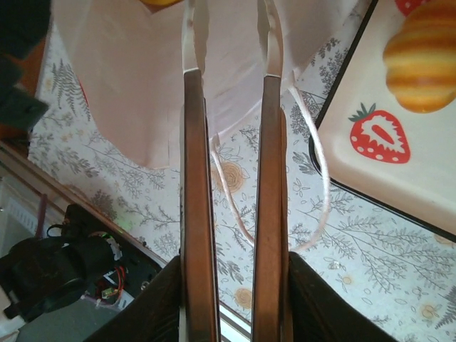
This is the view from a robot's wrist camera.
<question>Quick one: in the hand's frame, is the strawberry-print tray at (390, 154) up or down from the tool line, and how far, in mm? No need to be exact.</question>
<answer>down: 33mm</answer>
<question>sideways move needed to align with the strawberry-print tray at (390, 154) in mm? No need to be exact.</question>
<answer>right: 155mm</answer>
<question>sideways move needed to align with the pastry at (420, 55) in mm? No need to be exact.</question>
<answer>right: 148mm</answer>
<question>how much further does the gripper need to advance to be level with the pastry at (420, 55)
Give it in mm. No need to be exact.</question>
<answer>approx. 164mm</answer>
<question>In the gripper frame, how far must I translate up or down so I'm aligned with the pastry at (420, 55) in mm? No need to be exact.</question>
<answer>up: 58mm</answer>
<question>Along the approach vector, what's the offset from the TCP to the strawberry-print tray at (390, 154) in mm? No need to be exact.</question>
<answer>approx. 178mm</answer>
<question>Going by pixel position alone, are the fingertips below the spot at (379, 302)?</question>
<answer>no</answer>
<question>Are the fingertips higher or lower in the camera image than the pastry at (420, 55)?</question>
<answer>lower</answer>
